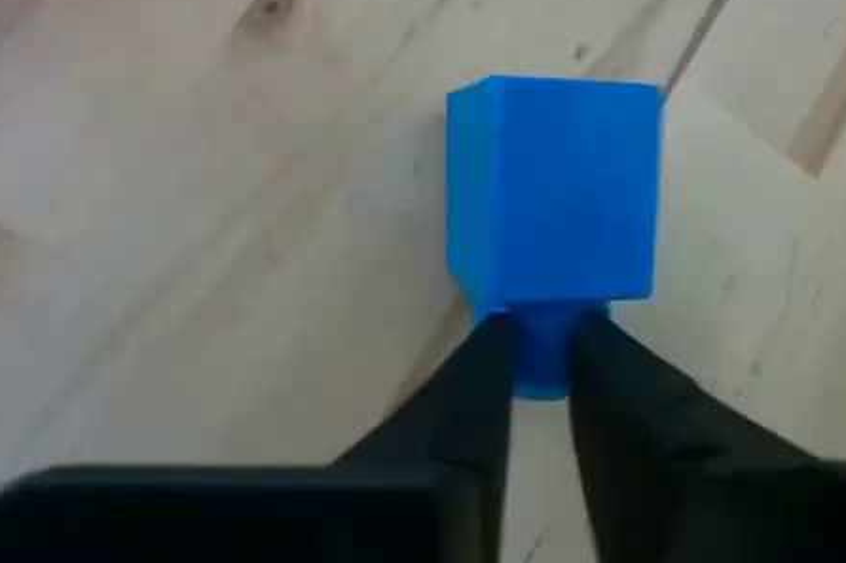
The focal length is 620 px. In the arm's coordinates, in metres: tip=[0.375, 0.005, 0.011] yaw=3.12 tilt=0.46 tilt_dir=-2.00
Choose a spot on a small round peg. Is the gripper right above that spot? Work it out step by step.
Small round peg: at (543, 351)
Spot straight below the gripper: (503, 323)
Offset right in the picture: about -0.001 m
Offset up in the picture: about -0.003 m
Picture right, in the arm's axes = (cos(yaw), sin(yaw)) = (cos(3.12), sin(3.12)) = (-1.000, 0.022)
Picture up, in the arm's axes = (-sin(yaw), cos(yaw)) = (-0.022, -1.000)
Move = offset right * picture right + offset up * picture up = -0.001 * (-1.000, 0.022) + (-0.003) * (-0.022, -1.000) = (0.001, 0.003) m
Goal = tip + move = (0.375, 0.005) + (0.001, 0.003) = (0.376, 0.008) m
Length of the move = sqrt(0.001^2 + 0.003^2) = 0.003 m
Lined up (within 0.02 m)? 0.003 < 0.02, so yes
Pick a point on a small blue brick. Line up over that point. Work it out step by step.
Small blue brick: at (552, 192)
Spot straight below the gripper: (503, 323)
Offset right in the picture: about -0.001 m
Offset up in the picture: about 0.024 m
Picture right, in the arm's axes = (cos(yaw), sin(yaw)) = (cos(3.12), sin(3.12)) = (-1.000, 0.022)
Picture up, in the arm's axes = (-sin(yaw), cos(yaw)) = (-0.022, -1.000)
Move = offset right * picture right + offset up * picture up = -0.001 * (-1.000, 0.022) + 0.024 * (-0.022, -1.000) = (0.000, -0.024) m
Goal = tip + move = (0.375, 0.005) + (0.000, -0.024) = (0.375, -0.019) m
Length of the move = sqrt(0.000^2 + (-0.024)^2) = 0.024 m
Already lined up (within 0.02 m)? 0.024 >= 0.02, so no
